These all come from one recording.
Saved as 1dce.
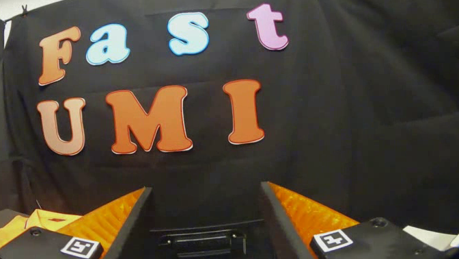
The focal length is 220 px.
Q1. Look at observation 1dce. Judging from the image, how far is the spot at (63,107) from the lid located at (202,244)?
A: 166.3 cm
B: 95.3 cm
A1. B

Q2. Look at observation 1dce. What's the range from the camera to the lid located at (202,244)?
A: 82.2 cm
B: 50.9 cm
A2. B

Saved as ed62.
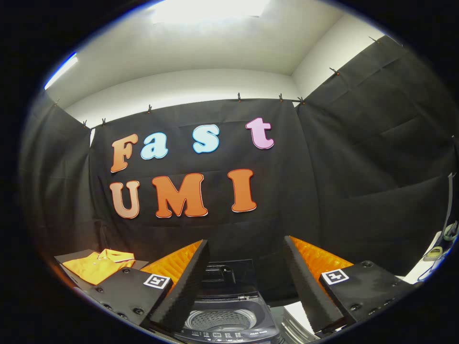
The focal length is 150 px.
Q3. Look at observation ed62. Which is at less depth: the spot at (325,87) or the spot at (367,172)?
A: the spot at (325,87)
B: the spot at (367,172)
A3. B

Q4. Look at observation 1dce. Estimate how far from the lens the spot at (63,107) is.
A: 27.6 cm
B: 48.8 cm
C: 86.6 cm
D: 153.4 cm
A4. C

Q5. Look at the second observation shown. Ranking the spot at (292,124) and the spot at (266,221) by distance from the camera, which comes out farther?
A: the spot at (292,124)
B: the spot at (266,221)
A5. A

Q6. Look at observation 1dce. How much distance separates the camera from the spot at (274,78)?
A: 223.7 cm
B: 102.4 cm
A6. B

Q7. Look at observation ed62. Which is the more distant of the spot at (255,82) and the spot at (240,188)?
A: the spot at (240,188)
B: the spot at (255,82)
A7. B

